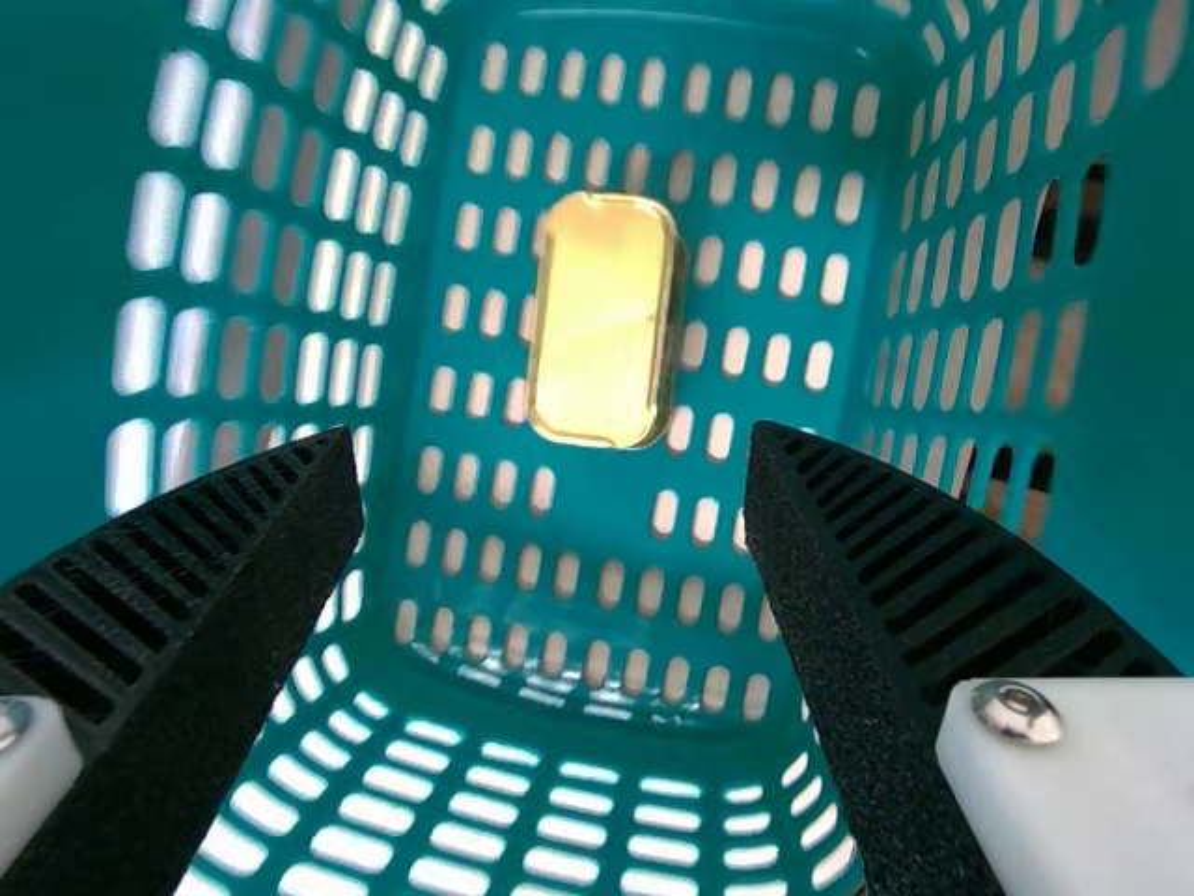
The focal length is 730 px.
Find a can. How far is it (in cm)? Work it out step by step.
Location: (601, 323)
Opposite edges: (596, 447), (616, 192)
Apparent span = √((616 − 596)² + (447 − 192)²) = 256 px
True span ≈ 9.7 cm
Distance = focal length × true span / apparent span = 730 × 9.7 / 256 = 27.7 cm
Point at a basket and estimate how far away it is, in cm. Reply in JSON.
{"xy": [616, 745], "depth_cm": 31.5}
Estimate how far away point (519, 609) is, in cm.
33.7
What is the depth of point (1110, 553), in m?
0.145
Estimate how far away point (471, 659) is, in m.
0.341
